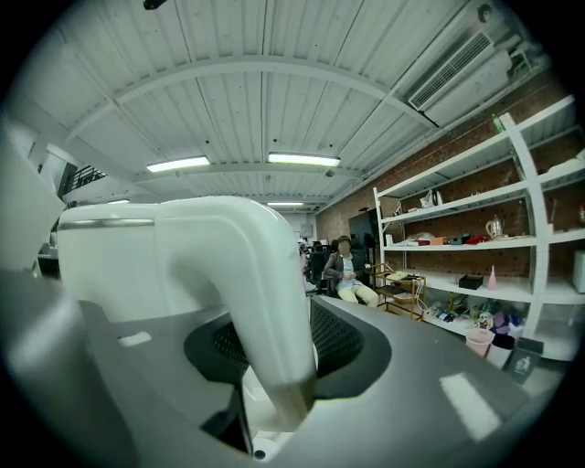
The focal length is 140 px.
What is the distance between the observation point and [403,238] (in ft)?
6.801

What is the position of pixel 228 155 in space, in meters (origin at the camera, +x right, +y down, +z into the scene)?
(-1.213, -1.462, 2.394)

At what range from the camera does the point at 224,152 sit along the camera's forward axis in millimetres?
2258

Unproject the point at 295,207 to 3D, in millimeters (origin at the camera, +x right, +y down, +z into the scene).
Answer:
(171, -867, 5055)

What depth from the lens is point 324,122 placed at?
1.710 m

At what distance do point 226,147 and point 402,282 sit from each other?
3284mm

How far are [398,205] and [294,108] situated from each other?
235.0 cm

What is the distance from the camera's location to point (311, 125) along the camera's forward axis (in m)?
1.790

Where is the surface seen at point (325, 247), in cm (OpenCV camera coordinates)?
(61.9, 29.7, 241.6)

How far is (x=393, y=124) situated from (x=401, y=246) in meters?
1.874

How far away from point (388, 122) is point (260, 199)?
13.299 ft

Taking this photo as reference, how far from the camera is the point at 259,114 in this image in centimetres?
154.4

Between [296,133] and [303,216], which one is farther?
[303,216]

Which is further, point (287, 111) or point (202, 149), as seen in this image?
point (202, 149)

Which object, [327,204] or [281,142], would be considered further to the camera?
[327,204]

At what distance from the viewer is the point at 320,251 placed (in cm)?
244.3

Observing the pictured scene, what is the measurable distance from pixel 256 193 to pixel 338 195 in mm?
2776

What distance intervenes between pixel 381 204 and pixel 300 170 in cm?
189.1

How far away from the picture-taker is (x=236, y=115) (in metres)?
1.506

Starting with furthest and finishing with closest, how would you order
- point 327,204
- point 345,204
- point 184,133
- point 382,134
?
point 327,204 > point 345,204 > point 382,134 > point 184,133

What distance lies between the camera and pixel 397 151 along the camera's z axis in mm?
2180

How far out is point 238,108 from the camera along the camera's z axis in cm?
138.9

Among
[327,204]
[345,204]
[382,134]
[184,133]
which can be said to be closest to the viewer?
[184,133]
